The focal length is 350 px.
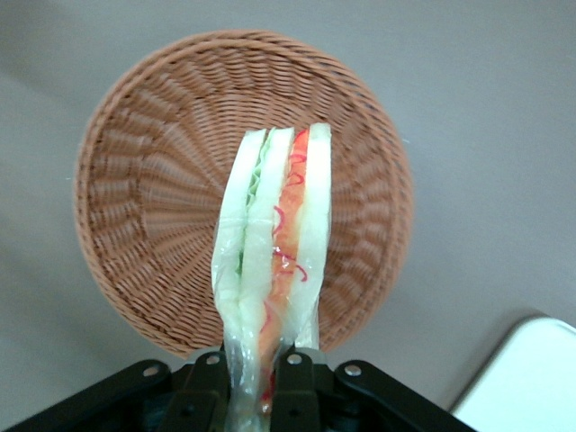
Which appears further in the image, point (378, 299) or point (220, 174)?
point (220, 174)

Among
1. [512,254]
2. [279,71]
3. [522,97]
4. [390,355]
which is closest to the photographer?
[279,71]

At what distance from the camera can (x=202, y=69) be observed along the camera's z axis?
296 millimetres

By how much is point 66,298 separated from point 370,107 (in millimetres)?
371

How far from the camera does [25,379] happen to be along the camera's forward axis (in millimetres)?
400

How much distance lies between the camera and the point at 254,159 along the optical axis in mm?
178

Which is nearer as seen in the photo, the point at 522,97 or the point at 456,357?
the point at 522,97

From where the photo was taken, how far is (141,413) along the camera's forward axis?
0.103 m

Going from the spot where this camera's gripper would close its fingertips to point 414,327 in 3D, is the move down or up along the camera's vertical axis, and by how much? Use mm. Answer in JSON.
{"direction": "down", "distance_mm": 57}

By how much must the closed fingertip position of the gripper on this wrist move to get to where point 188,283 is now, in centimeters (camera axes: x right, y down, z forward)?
(-9.1, 1.2, 19.0)

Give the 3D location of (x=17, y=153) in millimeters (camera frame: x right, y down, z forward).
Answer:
(-283, -70, 360)

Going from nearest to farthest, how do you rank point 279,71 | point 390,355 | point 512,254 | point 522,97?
point 279,71
point 522,97
point 512,254
point 390,355

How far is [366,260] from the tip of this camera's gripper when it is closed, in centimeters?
16.9

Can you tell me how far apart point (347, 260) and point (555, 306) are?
0.214m

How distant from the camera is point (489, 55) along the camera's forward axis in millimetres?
314

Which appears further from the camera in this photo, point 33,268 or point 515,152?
point 33,268

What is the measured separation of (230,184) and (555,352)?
0.377m

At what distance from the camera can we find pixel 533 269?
1.115 feet

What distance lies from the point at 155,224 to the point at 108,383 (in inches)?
10.30

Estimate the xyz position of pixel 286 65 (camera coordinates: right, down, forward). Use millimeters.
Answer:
(-3, -126, 283)

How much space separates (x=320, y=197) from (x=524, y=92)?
276mm

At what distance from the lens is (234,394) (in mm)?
123

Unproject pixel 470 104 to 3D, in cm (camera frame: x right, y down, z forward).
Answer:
(16.6, -10.7, 32.1)

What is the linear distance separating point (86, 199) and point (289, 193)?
0.232 metres

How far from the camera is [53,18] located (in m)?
0.336

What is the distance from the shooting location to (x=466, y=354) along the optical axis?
0.357 meters

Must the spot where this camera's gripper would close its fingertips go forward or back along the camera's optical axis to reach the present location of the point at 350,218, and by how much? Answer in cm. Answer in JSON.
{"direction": "forward", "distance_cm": 16.6}
